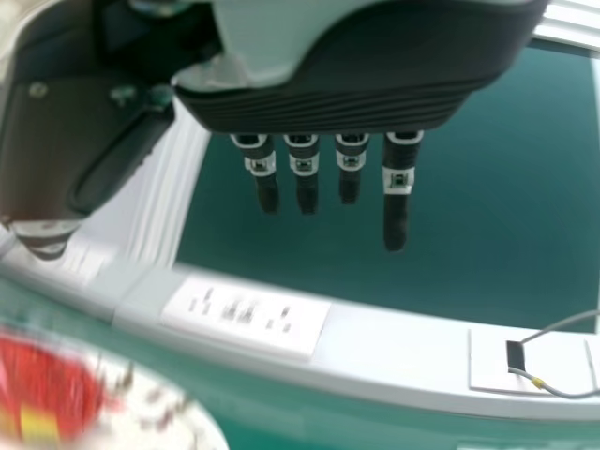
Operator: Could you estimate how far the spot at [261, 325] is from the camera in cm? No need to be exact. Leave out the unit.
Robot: 44
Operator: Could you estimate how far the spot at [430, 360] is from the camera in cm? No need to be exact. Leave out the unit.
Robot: 38
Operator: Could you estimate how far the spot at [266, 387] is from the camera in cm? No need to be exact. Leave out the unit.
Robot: 37
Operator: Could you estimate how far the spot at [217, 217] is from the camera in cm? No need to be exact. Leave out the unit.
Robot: 58
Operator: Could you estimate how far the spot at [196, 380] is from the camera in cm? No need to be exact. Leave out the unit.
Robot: 37
